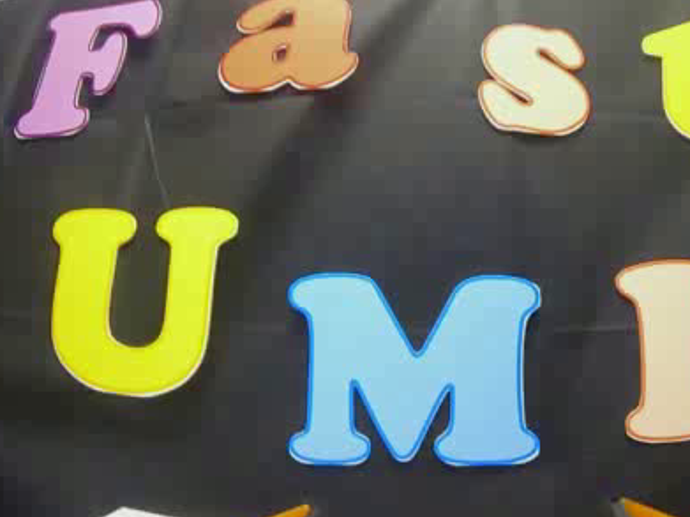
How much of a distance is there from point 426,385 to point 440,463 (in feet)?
0.412

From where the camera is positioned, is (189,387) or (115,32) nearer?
(189,387)

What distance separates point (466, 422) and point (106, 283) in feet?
1.849

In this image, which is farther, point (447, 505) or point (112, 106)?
point (112, 106)

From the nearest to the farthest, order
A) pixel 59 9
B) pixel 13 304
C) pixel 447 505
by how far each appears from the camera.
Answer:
pixel 447 505
pixel 13 304
pixel 59 9

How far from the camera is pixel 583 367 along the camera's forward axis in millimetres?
721

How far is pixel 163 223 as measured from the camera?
797mm

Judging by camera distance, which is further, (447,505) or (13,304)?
(13,304)

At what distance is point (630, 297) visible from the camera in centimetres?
73.1

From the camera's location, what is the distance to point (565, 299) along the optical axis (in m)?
0.746

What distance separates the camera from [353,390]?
2.488 ft

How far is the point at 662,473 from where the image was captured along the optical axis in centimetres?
66.1

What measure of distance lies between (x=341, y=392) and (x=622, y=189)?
534 mm

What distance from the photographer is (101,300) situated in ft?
2.553

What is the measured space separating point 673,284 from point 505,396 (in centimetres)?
31.3

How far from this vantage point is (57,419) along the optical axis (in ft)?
2.489

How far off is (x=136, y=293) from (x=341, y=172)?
14.13 inches

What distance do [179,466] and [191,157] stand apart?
0.509m

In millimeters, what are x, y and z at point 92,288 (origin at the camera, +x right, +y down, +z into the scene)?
(-381, 46, 783)

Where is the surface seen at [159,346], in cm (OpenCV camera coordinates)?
(-26.6, 13.6, 76.0)

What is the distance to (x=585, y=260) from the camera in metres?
0.754

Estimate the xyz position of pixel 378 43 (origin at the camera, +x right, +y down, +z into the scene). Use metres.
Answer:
(0.041, -0.393, 0.849)

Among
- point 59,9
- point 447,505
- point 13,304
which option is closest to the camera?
point 447,505
